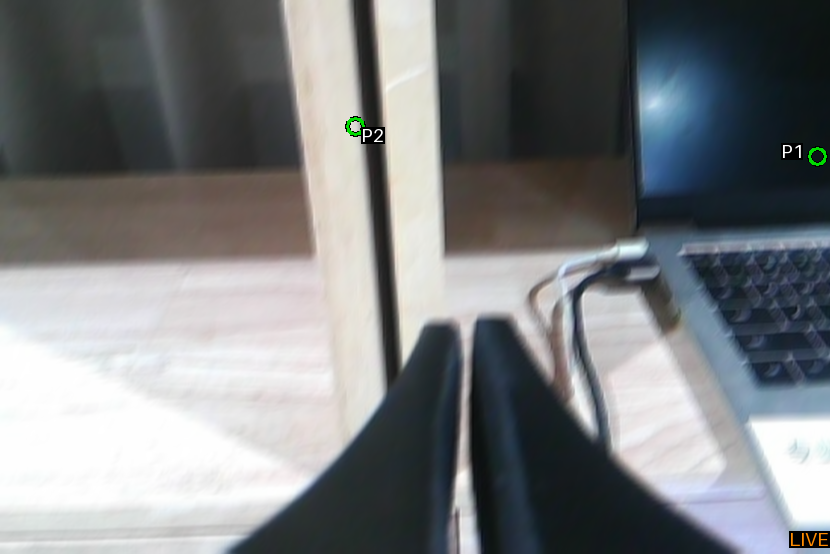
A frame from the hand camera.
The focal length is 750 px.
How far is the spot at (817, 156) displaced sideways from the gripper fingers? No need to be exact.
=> 0.22 metres to the right.
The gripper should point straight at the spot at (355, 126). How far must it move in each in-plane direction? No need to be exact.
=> 0.03 metres to the left, 0.00 metres up.
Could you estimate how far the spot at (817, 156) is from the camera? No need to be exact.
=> 0.45 metres.
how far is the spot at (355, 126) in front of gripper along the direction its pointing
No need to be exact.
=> 0.12 metres.
